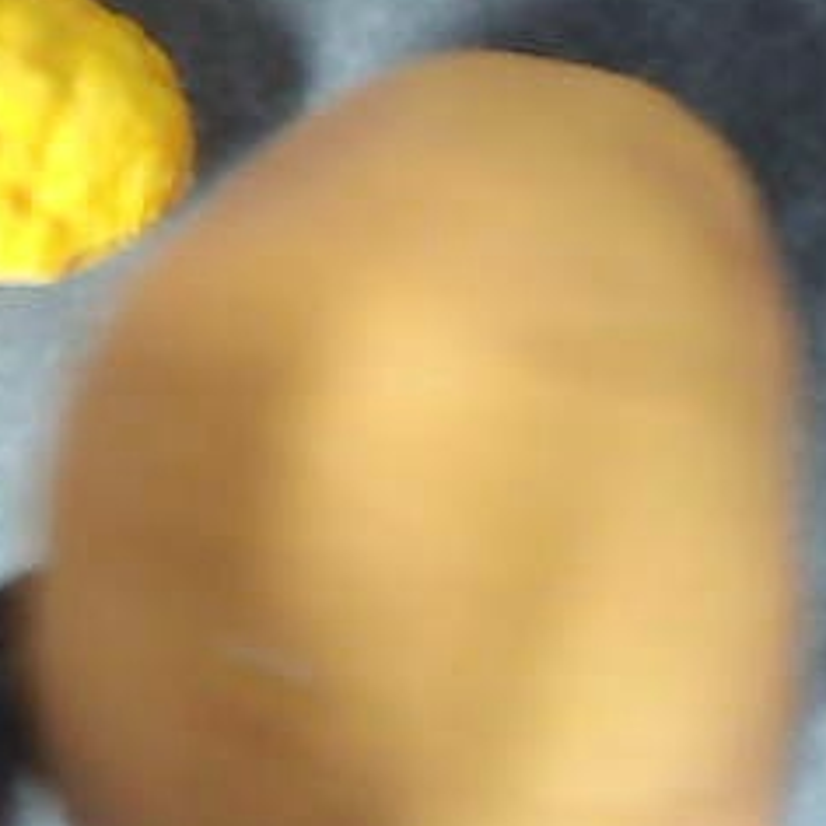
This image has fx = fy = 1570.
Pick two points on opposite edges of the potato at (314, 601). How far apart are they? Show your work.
Actual span ~ 5.5 cm
Edges: (28, 606), (798, 594)
Span in the image = sqrt((798 - 28)**2 + (606 - 594)**2) = 770 px
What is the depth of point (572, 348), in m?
0.102
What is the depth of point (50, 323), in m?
0.172
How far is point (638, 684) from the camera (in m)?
0.102
